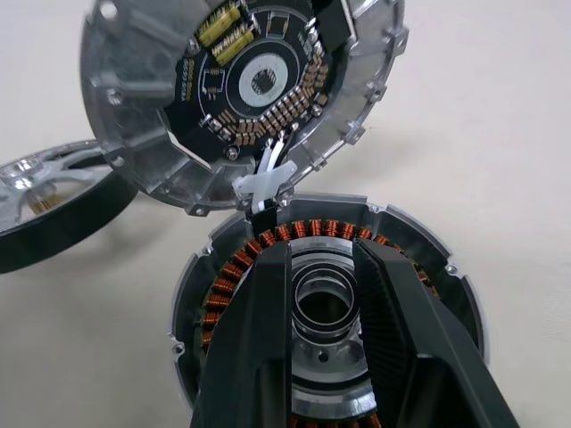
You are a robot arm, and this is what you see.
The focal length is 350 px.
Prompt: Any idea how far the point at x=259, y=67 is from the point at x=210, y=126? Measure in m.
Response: 0.02 m

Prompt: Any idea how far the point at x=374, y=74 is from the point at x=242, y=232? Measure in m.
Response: 0.07 m

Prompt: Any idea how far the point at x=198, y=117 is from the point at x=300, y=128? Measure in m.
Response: 0.04 m

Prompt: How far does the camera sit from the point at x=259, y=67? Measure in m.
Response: 0.09 m

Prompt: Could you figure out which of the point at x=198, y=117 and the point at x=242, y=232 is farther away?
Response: The point at x=242, y=232

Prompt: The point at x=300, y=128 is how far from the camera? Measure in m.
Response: 0.12 m

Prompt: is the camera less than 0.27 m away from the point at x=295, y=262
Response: Yep

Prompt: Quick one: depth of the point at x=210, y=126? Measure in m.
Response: 0.10 m

